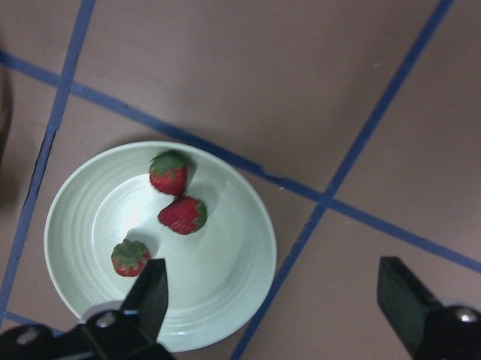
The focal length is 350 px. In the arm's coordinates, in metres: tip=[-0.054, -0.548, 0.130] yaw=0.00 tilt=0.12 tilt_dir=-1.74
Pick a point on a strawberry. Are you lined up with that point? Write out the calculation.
Strawberry: pixel (186, 215)
Going straight down, the gripper lands at: (267, 169)
Gap right in the picture ≈ -0.066 m
Gap up in the picture ≈ -0.029 m
Picture right, in the arm's axes = (cos(yaw), sin(yaw)) = (cos(0.00), sin(0.00)) = (1.000, 0.000)
Picture up, in the arm's axes = (-sin(yaw), cos(yaw)) = (0.000, 1.000)
Move = gap right * picture right + gap up * picture up = -0.066 * (1.000, 0.000) + (-0.029) * (0.000, 1.000) = (-0.066, -0.029) m
Target = tip + move = (-0.054, -0.548) + (-0.066, -0.029) = (-0.120, -0.577) m
Distance to move = sqrt((-0.066)^2 + (-0.029)^2) = 0.072 m
Lined up (within 0.02 m)? 0.072 >= 0.02, so no
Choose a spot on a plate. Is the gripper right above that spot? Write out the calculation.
Plate: pixel (221, 265)
Going straight down, the gripper lands at: (267, 169)
Gap right in the picture ≈ -0.043 m
Gap up in the picture ≈ -0.090 m
Picture right, in the arm's axes = (cos(yaw), sin(yaw)) = (cos(0.00), sin(0.00)) = (1.000, 0.000)
Picture up, in the arm's axes = (-sin(yaw), cos(yaw)) = (0.000, 1.000)
Move = gap right * picture right + gap up * picture up = -0.043 * (1.000, 0.000) + (-0.090) * (0.000, 1.000) = (-0.043, -0.090) m
Target = tip + move = (-0.054, -0.548) + (-0.043, -0.090) = (-0.097, -0.638) m
Distance to move = sqrt((-0.043)^2 + (-0.090)^2) = 0.100 m
Lined up (within 0.02 m)? 0.100 >= 0.02, so no
